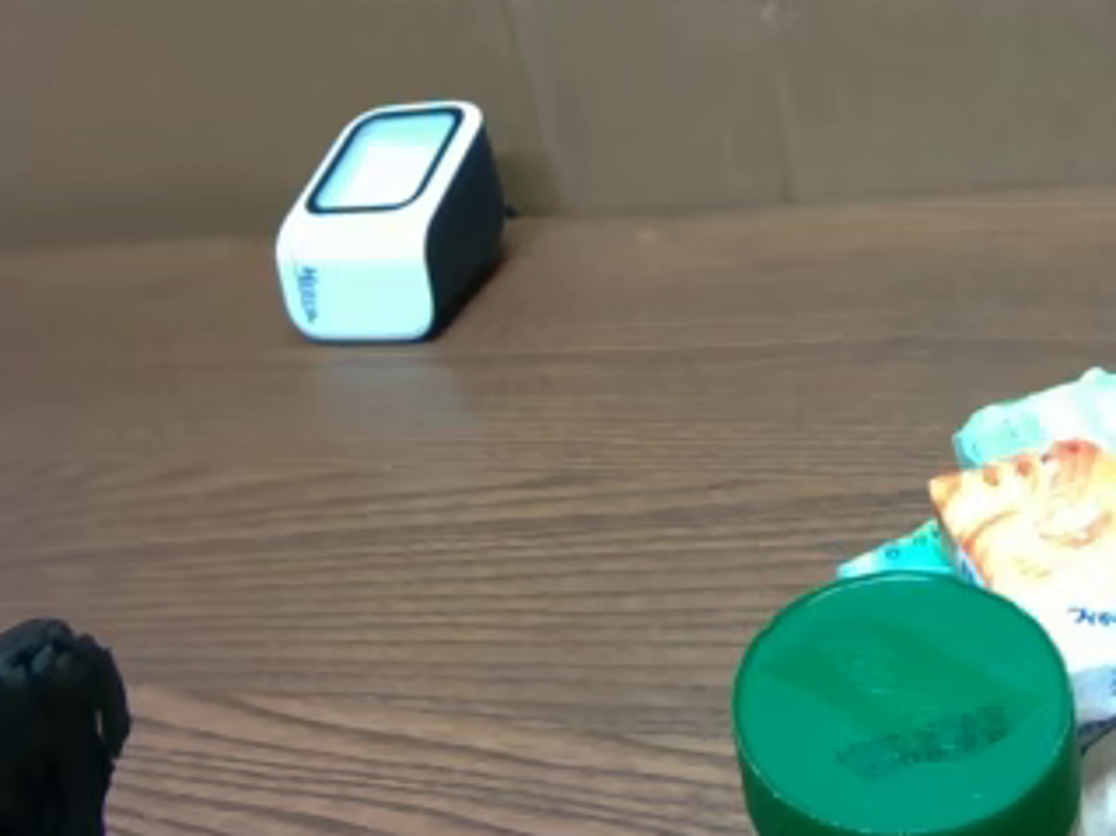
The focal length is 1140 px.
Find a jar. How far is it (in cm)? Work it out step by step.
Location: (900, 680)
Opposite edges: (736, 738), (1075, 738)
Apparent size = 1075 − 736 = 339 px
Physical size ≈ 6.1 cm
Distance from the camera = focal length × physical size / apparent size = 1140 × 6.1 / 339 = 20.5 cm
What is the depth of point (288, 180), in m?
0.768
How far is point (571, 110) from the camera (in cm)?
67.3
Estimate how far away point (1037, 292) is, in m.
0.509
